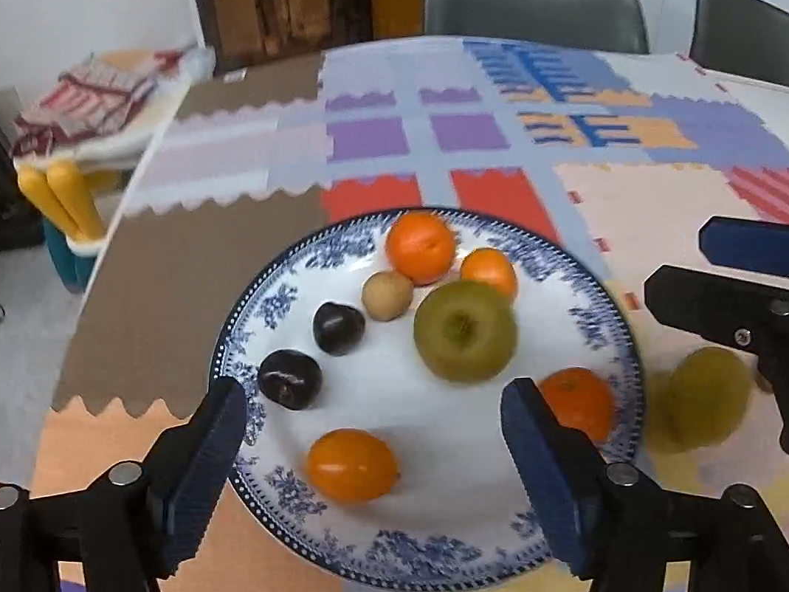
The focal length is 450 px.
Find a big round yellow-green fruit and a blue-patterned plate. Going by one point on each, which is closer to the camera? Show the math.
Big round yellow-green fruit: pixel (466, 331), depth ≈ 19.3 cm
Blue-patterned plate: pixel (458, 523), depth ≈ 16.5 cm
Compare the depths: 16.5 < 19.3
Closer: blue-patterned plate
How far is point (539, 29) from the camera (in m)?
0.544
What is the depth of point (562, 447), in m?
0.083
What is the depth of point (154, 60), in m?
1.136
